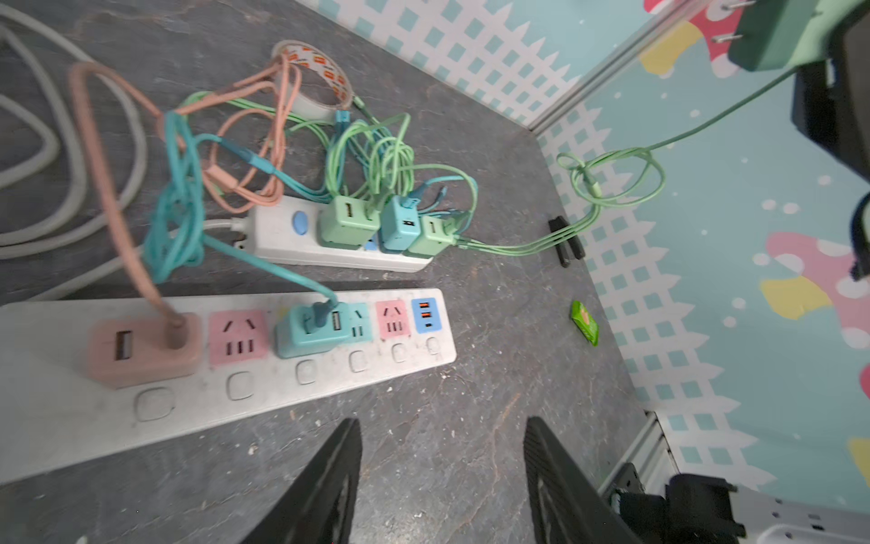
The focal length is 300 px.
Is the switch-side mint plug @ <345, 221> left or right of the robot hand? Left, judging by the image.
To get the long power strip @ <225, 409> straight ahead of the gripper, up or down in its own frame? Move the gripper down.
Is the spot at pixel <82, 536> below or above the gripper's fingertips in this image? The spot at pixel <82, 536> appears below the gripper's fingertips in the image.
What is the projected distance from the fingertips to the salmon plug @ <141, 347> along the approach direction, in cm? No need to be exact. About 5 cm, forward only.
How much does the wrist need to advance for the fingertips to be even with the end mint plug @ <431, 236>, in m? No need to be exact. Roughly 0.22 m ahead of the tips.
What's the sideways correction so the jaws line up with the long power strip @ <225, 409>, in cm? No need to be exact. 13 cm to the left.
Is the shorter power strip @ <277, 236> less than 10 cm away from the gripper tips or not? no
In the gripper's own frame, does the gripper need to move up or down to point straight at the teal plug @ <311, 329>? In the gripper frame, pointing straight at the teal plug @ <311, 329> requires the gripper to move down.
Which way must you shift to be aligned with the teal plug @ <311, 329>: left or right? Left, no doubt.
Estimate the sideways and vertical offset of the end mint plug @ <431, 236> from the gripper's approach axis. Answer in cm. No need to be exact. The gripper should go 1 cm to the left and 3 cm down.
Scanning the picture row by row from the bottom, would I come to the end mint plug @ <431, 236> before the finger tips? No.
